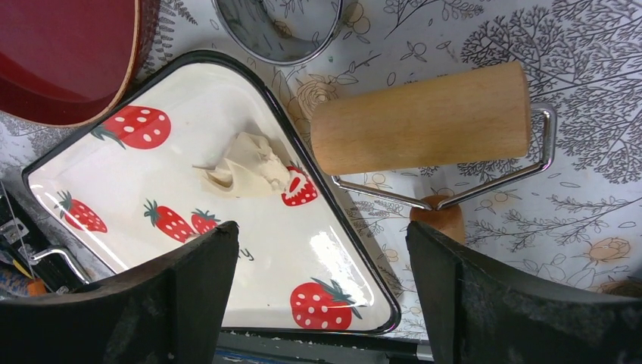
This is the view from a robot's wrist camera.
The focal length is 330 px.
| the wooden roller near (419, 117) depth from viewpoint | 13.8 cm |
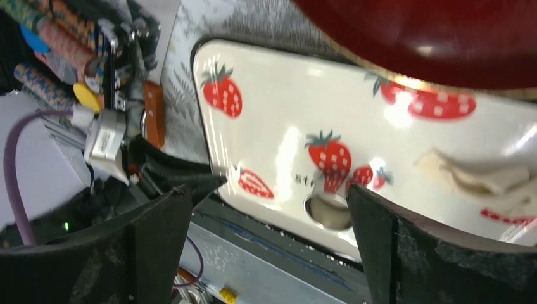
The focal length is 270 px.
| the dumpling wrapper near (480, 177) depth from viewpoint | 21.6 cm |
